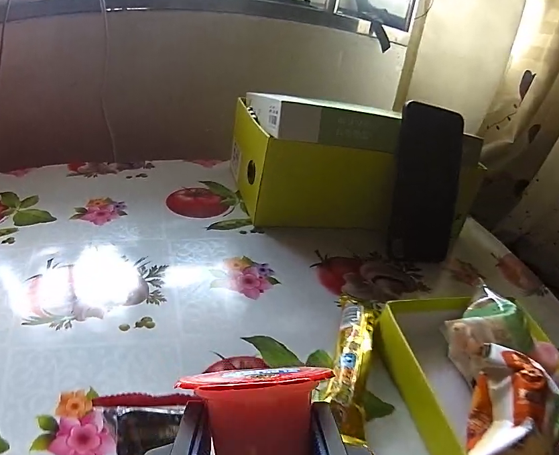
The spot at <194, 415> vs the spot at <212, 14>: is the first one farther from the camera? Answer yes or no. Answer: No.
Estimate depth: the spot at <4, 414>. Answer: 18.7 cm.
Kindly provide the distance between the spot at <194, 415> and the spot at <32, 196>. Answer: 40.6 cm.
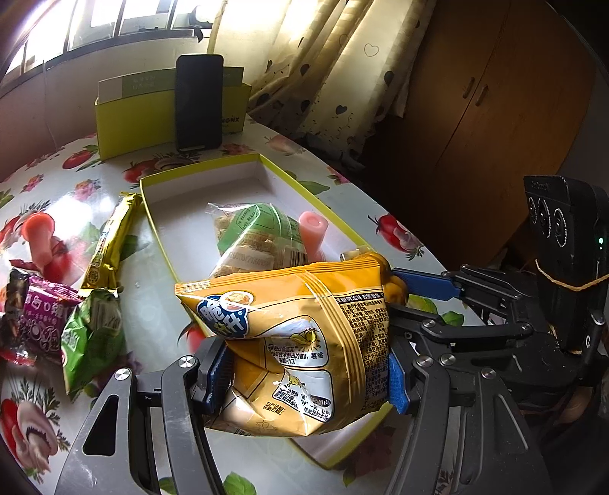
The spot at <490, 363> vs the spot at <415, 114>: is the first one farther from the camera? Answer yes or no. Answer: No.
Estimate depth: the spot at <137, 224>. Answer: 19.0 cm.
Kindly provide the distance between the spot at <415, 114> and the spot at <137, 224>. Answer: 94.6 cm.
